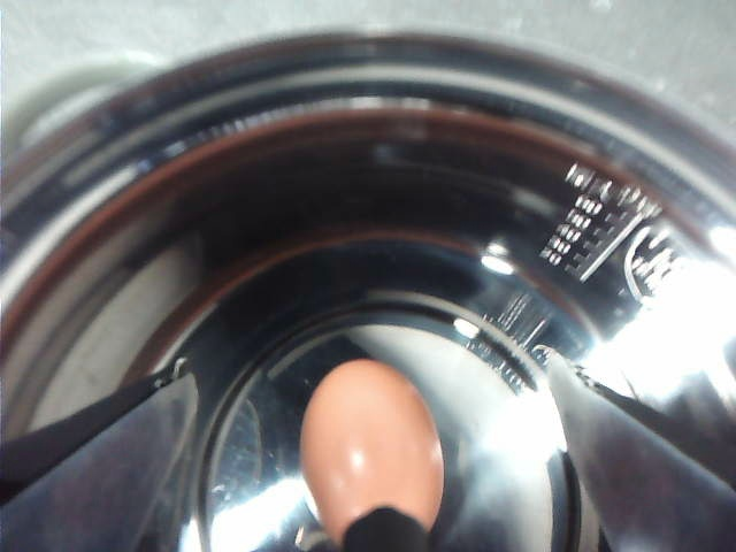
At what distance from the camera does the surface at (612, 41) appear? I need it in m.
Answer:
0.346 metres
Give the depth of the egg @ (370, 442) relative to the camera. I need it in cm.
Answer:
14.2 centimetres
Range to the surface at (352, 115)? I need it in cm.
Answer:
15.1 centimetres
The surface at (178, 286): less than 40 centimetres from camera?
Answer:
yes
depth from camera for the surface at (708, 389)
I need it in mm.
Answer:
153 millimetres
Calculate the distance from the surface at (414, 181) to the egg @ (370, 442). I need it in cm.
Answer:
8.5 centimetres
